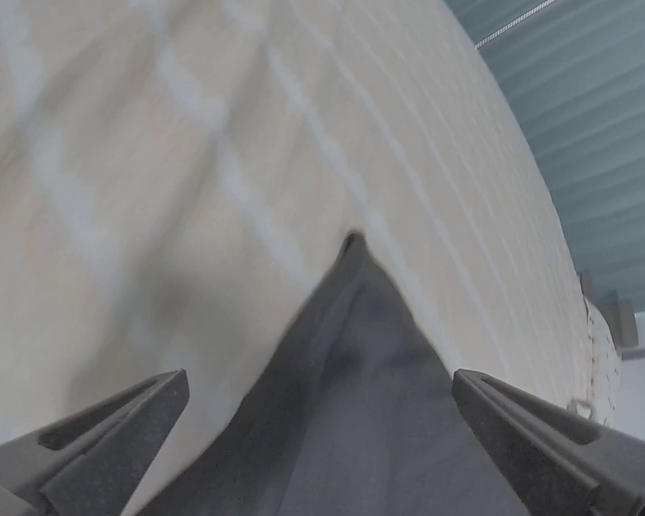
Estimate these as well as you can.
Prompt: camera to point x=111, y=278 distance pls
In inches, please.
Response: 3.8

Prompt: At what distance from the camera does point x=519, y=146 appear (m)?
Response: 0.730

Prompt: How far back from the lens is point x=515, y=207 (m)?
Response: 0.490

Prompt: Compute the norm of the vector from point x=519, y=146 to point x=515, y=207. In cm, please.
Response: 40.1

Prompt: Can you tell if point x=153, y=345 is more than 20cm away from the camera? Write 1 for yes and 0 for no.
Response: 0

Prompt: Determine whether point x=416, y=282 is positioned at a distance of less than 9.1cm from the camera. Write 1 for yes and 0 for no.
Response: 0

